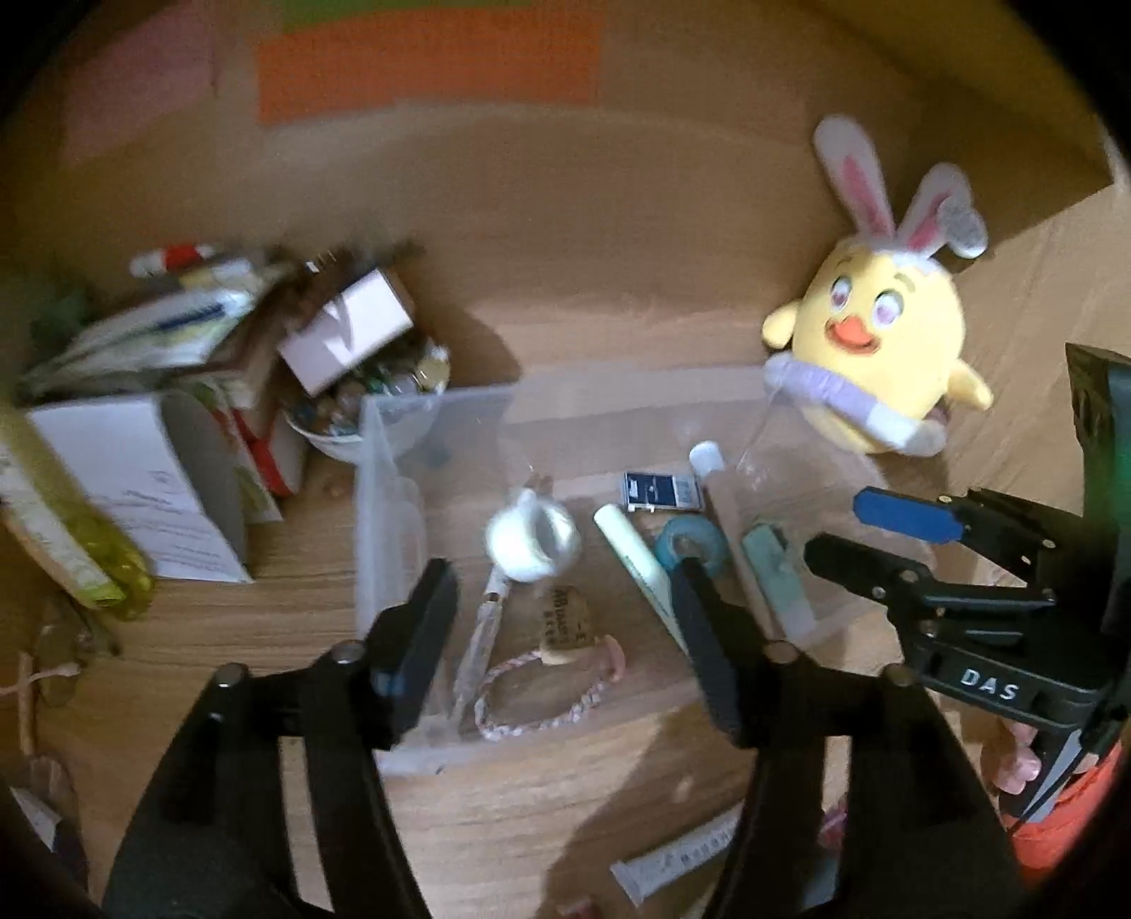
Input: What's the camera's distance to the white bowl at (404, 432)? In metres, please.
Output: 0.210 metres
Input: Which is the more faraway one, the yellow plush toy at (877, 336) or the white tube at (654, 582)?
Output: the yellow plush toy
